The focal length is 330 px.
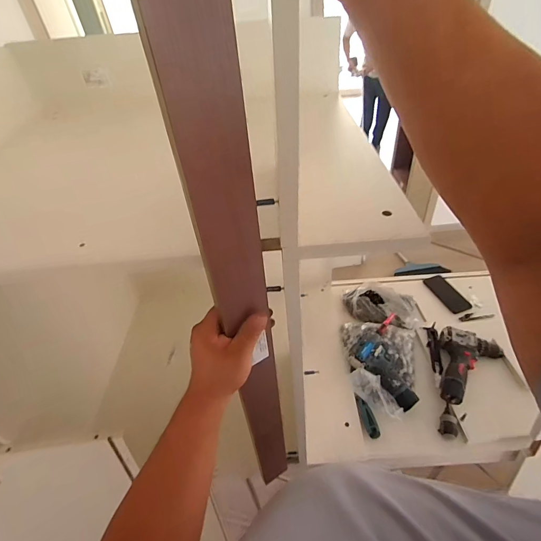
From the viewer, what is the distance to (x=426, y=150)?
247 millimetres

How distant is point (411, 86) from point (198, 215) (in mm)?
192

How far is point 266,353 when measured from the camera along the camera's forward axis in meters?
0.47

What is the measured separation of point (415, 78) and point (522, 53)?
0.06m

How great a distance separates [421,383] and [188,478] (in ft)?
2.34

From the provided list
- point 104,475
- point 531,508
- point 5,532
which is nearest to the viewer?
point 531,508

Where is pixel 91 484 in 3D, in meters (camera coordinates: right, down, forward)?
(-0.583, 0.699, 1.145)

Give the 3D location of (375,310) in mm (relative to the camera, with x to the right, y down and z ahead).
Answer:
(330, 125, 1044)

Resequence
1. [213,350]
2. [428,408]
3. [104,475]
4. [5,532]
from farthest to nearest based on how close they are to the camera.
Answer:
[104,475], [5,532], [428,408], [213,350]

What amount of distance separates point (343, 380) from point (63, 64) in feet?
3.36

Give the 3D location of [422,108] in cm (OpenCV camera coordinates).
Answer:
(10.7, -11.4, 22.7)

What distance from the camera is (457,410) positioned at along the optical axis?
0.86 metres

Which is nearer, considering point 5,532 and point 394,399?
point 394,399

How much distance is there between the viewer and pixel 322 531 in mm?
324

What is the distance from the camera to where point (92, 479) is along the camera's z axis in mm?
1149

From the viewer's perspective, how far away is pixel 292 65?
0.24 m

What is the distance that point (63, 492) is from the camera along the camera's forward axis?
108.7cm

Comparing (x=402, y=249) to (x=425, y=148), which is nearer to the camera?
(x=425, y=148)

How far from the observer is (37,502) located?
103.8cm

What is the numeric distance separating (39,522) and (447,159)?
1.40m

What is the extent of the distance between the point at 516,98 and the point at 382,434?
0.83 meters

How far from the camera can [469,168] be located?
0.734 ft
